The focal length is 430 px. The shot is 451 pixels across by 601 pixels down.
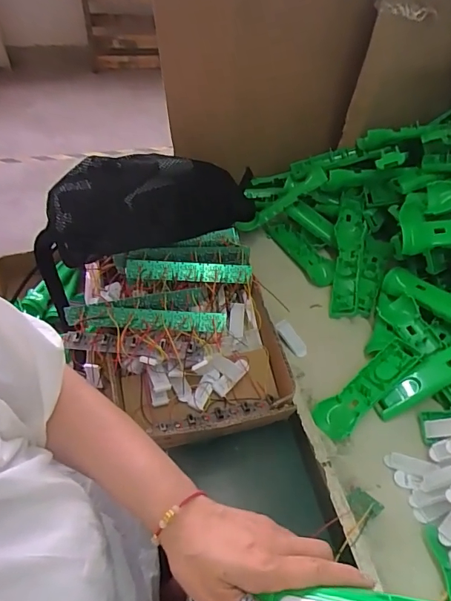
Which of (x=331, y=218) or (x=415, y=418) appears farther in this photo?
(x=331, y=218)

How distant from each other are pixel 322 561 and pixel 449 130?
0.591 m

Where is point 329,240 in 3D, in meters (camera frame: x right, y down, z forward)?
(0.165, -0.096, 0.685)

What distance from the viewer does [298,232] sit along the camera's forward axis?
69.6 cm

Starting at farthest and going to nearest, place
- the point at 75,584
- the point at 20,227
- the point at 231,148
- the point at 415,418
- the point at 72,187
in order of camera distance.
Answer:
1. the point at 20,227
2. the point at 231,148
3. the point at 415,418
4. the point at 72,187
5. the point at 75,584

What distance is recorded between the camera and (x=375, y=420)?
53.5cm

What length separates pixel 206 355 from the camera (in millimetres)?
496

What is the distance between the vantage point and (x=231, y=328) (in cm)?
57.0

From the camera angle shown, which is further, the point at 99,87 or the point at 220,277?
the point at 99,87

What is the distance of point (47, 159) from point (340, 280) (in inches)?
41.75

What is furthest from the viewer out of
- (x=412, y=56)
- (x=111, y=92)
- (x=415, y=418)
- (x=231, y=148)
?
(x=111, y=92)

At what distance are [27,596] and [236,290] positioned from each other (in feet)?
1.386

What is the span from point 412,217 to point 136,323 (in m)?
0.389

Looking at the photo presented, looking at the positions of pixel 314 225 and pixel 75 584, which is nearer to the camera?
pixel 75 584

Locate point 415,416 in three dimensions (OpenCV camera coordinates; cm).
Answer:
(23.9, 14.6, 54.5)

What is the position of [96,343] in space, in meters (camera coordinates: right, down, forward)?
(-0.141, 0.048, 0.475)

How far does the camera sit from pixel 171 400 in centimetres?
51.1

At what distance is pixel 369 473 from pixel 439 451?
83 mm

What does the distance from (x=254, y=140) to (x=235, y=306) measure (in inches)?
18.76

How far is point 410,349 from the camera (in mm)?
560

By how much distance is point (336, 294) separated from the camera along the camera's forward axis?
632 millimetres

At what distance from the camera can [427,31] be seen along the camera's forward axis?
58.6 centimetres

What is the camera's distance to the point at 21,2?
1.130m
